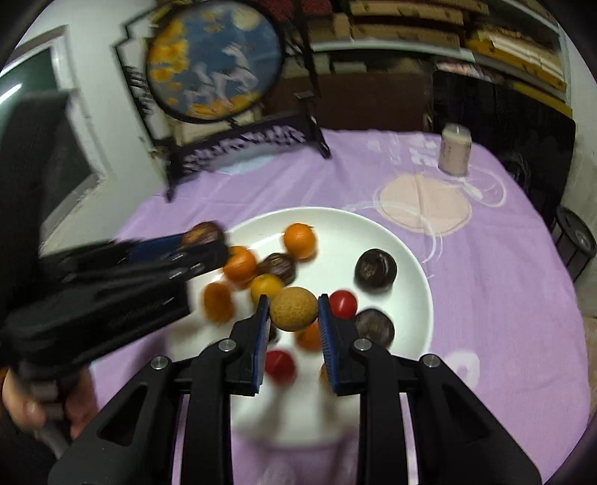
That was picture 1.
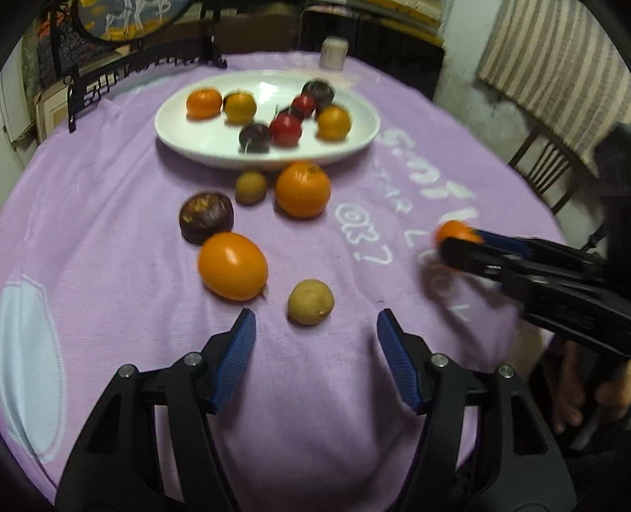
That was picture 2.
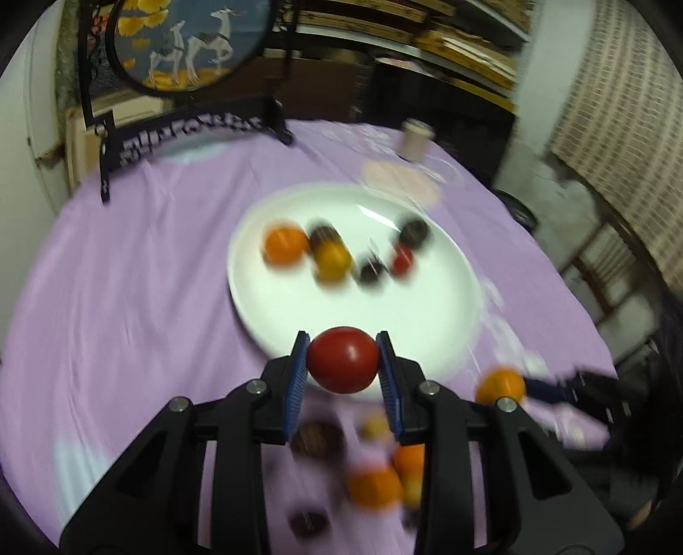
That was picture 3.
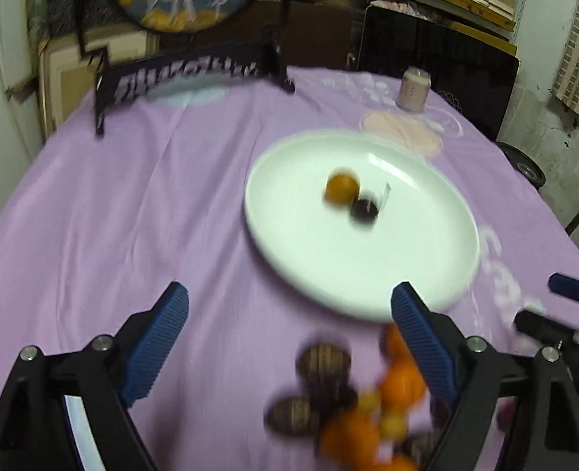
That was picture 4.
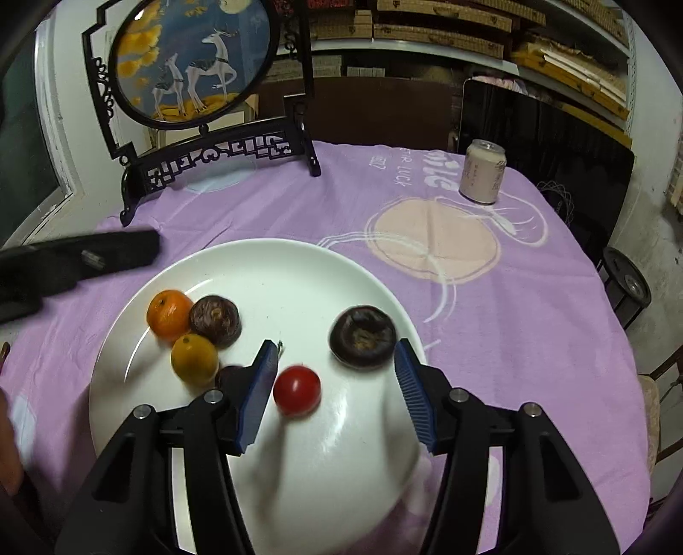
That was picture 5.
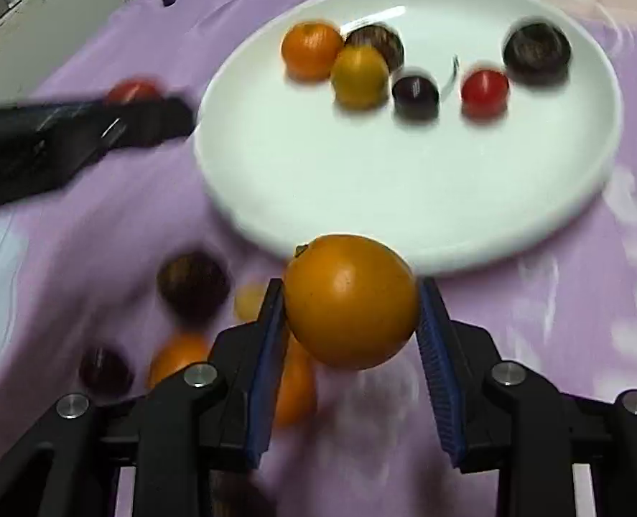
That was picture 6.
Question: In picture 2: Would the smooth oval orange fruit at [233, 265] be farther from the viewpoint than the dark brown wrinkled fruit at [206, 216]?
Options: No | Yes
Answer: No

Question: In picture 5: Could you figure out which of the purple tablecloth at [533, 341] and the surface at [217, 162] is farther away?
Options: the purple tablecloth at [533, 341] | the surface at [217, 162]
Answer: the surface at [217, 162]

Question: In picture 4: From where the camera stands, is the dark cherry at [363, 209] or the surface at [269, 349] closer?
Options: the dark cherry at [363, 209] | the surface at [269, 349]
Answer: the surface at [269, 349]

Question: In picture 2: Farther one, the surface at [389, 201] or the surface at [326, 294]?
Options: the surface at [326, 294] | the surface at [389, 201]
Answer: the surface at [389, 201]

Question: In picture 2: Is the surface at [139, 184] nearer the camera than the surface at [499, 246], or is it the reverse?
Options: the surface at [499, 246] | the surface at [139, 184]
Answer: the surface at [499, 246]

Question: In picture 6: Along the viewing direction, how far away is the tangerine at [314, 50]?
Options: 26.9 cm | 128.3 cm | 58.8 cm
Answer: 26.9 cm

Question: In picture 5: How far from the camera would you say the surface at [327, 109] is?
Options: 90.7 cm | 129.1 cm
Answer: 90.7 cm

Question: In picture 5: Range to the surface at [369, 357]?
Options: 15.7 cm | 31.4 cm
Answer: 15.7 cm

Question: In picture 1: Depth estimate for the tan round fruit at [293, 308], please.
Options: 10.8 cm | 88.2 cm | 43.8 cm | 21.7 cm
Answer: 10.8 cm

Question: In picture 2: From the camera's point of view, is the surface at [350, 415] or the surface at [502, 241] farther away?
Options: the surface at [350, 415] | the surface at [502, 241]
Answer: the surface at [502, 241]

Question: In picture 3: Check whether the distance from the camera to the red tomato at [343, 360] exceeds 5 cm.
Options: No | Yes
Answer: Yes

